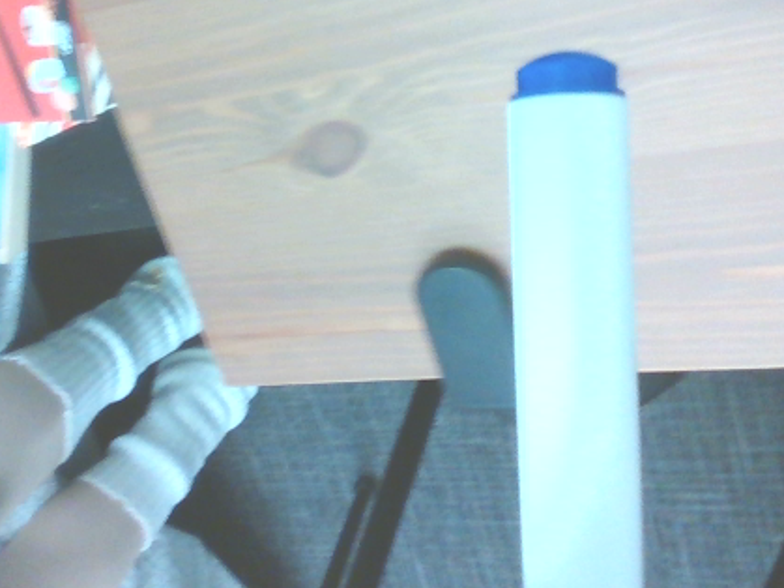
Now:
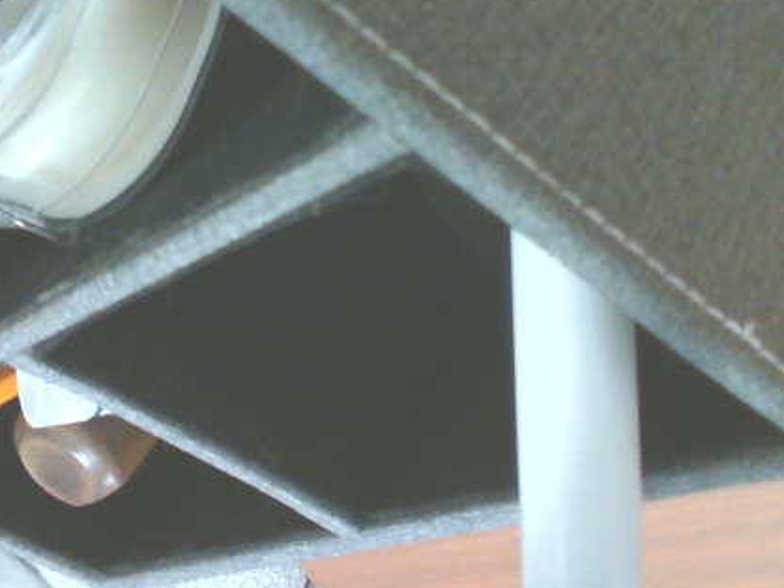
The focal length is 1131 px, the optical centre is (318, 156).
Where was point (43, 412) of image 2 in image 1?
out of view
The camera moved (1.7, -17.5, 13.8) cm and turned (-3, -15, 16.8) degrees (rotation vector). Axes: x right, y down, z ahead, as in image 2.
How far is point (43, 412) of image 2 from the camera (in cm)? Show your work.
Same point in image 1: out of view, so can't triangulate
Estimated depth: about 21.4 cm
